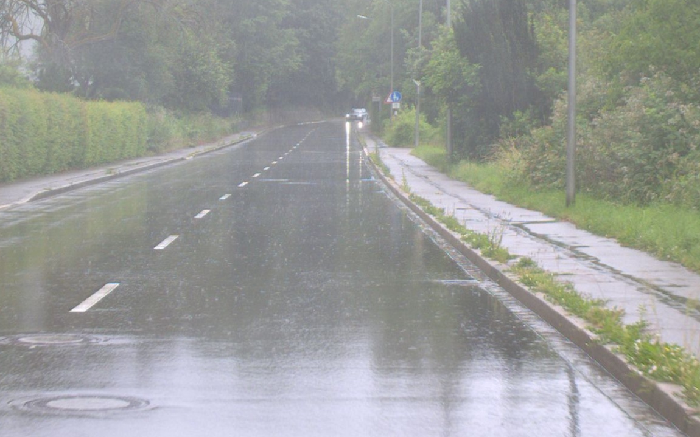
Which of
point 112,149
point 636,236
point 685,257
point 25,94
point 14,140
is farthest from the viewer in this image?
point 112,149

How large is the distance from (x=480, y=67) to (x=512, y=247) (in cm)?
3612

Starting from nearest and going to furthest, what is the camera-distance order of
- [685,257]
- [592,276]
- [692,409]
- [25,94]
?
1. [692,409]
2. [592,276]
3. [685,257]
4. [25,94]

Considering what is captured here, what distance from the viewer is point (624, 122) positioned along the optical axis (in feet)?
114

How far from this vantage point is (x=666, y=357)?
477 inches

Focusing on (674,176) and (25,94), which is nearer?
(674,176)

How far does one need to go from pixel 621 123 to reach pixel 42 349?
23.7 meters

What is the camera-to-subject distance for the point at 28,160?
50.4m

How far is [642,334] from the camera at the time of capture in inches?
541

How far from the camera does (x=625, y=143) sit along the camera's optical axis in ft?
114

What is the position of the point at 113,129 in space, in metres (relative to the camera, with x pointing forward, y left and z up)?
(68.10, 7.74, 2.88)

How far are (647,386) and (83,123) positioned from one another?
49.1 meters

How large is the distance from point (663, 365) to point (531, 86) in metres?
46.8

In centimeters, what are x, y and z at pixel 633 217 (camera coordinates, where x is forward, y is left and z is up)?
(2747, -372, 2)

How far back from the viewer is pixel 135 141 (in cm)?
7404

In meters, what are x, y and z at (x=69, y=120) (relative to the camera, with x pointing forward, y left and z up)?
(57.62, 7.78, 2.71)

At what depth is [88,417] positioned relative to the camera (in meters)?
11.1

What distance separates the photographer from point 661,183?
31.4 m

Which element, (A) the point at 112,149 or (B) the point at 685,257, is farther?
(A) the point at 112,149

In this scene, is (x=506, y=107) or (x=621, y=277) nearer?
(x=621, y=277)

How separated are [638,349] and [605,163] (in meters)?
23.6

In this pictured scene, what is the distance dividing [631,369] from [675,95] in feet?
66.8

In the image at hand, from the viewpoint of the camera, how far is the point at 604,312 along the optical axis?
15265mm
